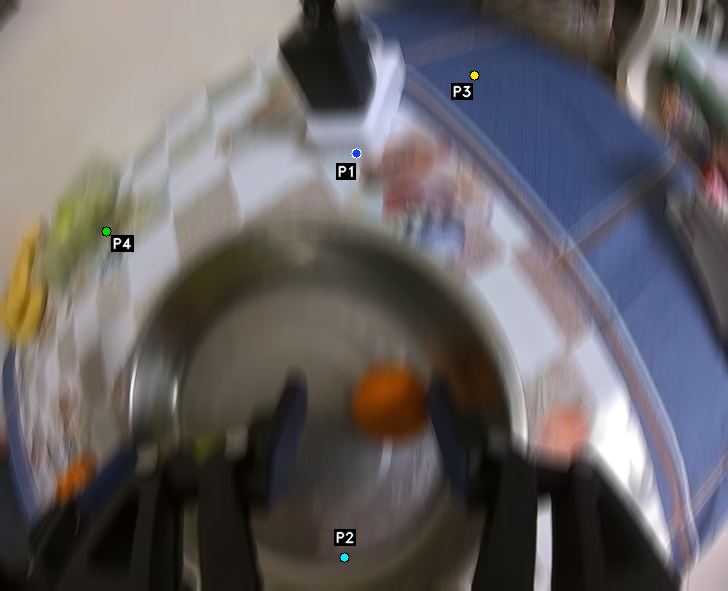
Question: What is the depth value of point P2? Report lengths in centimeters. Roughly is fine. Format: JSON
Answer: {"answer_cm": 13}

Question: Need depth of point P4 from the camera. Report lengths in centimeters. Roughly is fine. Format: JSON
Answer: {"answer_cm": 27}

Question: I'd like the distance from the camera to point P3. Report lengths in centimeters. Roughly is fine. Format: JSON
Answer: {"answer_cm": 20}

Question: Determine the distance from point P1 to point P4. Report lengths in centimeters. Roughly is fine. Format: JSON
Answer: {"answer_cm": 31}

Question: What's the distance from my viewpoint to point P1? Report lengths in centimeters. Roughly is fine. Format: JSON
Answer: {"answer_cm": 19}

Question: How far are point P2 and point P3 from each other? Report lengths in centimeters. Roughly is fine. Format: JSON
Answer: {"answer_cm": 36}

